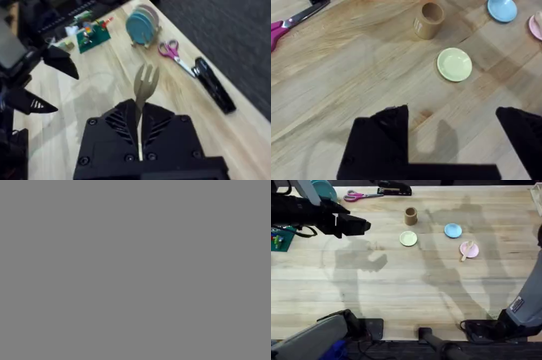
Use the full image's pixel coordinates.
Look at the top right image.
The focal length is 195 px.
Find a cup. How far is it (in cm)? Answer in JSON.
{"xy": [429, 21], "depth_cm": 39.3}
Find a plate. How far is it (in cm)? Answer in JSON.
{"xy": [534, 24], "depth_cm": 49.1}
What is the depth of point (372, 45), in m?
0.417
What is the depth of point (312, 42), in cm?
39.7
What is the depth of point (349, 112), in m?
0.374
